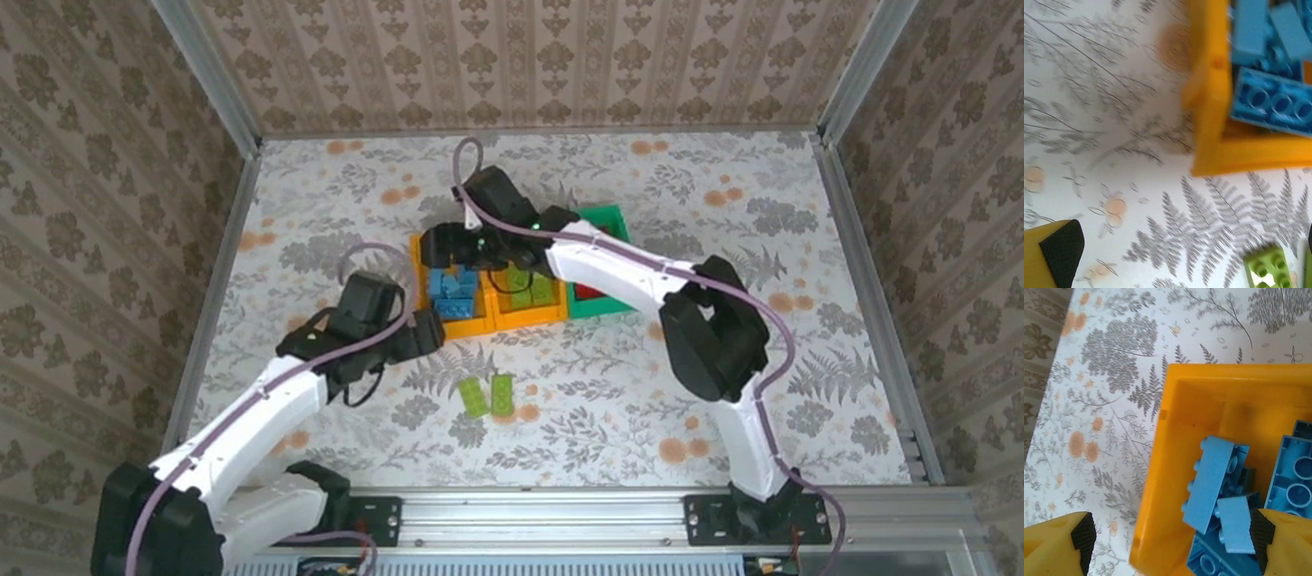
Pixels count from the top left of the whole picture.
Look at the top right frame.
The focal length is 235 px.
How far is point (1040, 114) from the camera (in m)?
0.157
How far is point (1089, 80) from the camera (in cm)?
16.7
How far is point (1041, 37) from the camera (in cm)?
16.1
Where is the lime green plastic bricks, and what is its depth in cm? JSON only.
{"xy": [1270, 267], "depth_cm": 17.9}
